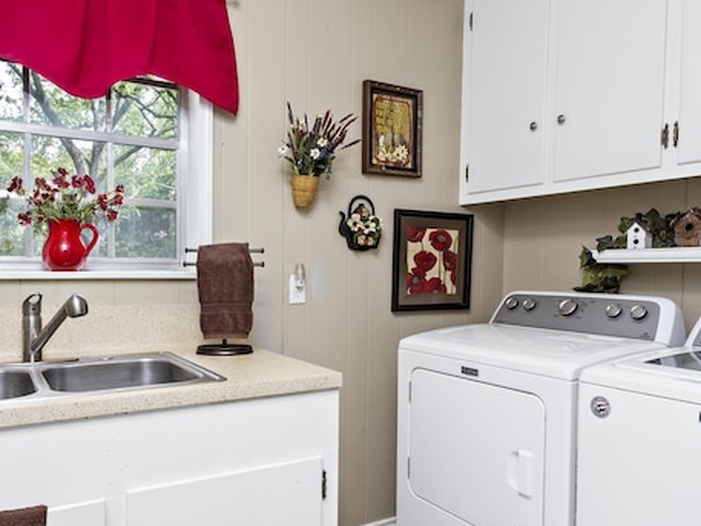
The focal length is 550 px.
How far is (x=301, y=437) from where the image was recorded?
1.48 m

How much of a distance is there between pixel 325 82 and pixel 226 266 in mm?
983

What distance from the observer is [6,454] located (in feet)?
3.55

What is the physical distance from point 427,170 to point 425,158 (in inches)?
2.2

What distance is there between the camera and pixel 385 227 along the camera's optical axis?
250 cm

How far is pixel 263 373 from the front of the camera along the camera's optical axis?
1.49 metres

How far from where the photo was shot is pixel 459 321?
2.76m

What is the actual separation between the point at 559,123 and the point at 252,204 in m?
1.25

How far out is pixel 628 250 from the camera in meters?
2.16

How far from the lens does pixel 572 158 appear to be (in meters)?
2.22

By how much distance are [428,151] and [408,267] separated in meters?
0.55

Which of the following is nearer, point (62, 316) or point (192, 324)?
point (62, 316)

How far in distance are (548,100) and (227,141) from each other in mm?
1289

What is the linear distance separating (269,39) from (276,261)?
872 mm

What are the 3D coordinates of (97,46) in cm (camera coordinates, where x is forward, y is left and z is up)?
(177, 83, 71)

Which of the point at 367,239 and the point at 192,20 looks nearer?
the point at 192,20

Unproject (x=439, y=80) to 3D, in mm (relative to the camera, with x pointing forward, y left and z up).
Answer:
(2646, -408, 851)

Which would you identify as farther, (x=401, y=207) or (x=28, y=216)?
(x=401, y=207)

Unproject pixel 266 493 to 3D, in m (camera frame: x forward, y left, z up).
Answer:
(1.40, 0.22, -0.60)

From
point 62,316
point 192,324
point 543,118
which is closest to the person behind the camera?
point 62,316

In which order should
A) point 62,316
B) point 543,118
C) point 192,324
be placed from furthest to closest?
point 543,118
point 192,324
point 62,316

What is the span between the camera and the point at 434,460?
205cm

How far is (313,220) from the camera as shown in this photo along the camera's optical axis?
2285 mm
